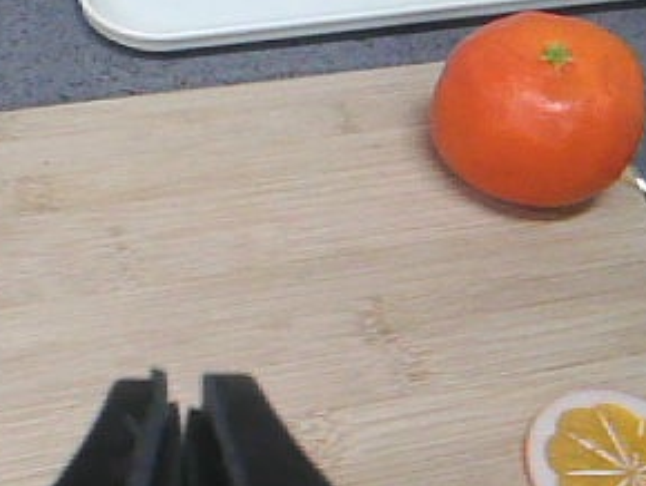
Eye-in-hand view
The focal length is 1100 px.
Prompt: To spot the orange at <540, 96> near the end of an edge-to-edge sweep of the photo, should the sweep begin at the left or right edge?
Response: left

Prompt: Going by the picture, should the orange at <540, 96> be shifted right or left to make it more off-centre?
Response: right

